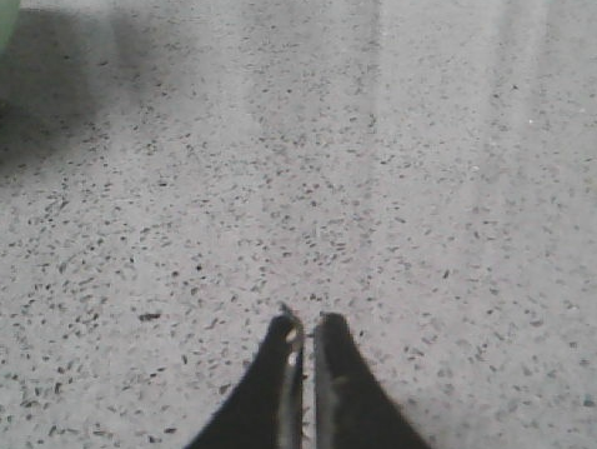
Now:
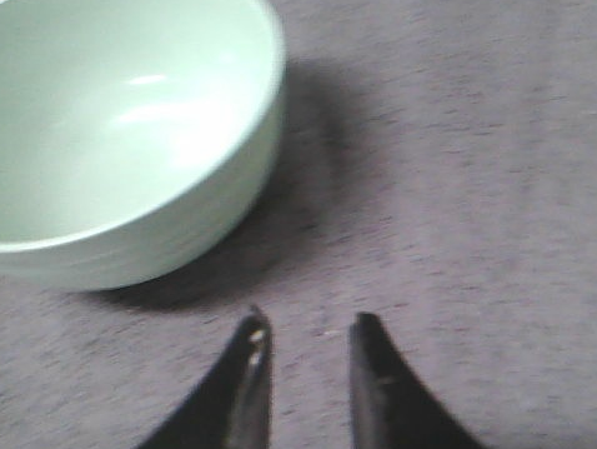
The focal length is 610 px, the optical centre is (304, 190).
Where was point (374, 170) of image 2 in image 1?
[165, 82]
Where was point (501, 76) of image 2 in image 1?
[310, 15]
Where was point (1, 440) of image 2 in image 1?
out of view
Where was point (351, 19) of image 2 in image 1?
out of view
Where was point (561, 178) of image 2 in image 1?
[370, 76]
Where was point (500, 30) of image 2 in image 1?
out of view
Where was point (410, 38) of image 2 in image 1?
out of view
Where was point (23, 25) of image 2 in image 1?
out of view
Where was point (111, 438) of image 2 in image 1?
out of view
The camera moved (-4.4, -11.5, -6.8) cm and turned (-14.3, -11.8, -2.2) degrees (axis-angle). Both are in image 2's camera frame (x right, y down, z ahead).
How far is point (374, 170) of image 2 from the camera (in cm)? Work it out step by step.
Match in image 1: (165, 82)
Lens distortion: small
Without the rotation = (165, 82) rotated by (14.3, 11.8, 2.2) degrees = (295, -85)
Parallax in y = -85 - 170 = -255 px
Pixels from centre = -85 - 190 = -275 px
Depth = (focal length * move down - pixels from centre * move ahead) / parallax = (610 * (-11.5) - (-275) * (-6.8)) / (-255) = (-7015 - 1870) / (-255) = -8885 / (-255) = 34.8 cm
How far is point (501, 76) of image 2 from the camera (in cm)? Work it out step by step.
Match in image 1: (310, 15)
Lens distortion: small
Without the rotation = (310, 15) rotated by (14.3, 11.8, 2.2) degrees = (458, -172)
Parallax in y = -172 - 76 = -248 px
Pixels from centre = -172 - 190 = -362 px
Depth = (focal length * move down - pixels from centre * move ahead) / parallax = (610 * (-11.5) - (-362) * (-6.8)) / (-248) = (-7015 - 2461.6) / (-248) = -9476.6 / (-248) = 38.2 cm
